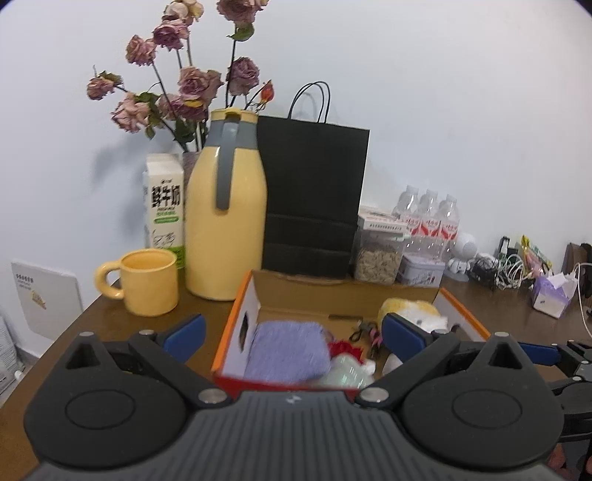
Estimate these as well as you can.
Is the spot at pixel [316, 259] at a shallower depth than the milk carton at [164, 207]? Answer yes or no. No
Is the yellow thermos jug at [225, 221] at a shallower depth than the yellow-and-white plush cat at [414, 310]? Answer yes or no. No
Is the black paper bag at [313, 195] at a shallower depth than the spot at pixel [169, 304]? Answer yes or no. No
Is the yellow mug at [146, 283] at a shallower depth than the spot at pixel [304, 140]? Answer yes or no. Yes
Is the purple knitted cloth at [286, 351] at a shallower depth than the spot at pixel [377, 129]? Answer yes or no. Yes
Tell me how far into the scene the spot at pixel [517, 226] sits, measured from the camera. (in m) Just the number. 0.715
